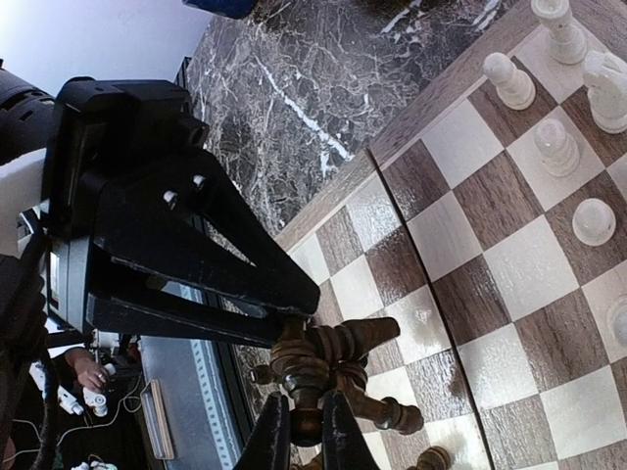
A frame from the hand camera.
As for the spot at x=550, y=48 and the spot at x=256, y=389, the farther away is the spot at x=256, y=389.
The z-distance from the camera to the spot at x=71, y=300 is 10 cm.
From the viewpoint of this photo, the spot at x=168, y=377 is 54 cm away.
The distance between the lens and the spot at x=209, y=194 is 13 cm.
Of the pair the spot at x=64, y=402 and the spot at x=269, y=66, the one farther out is the spot at x=64, y=402.
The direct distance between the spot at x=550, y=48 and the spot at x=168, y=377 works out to 65 cm.
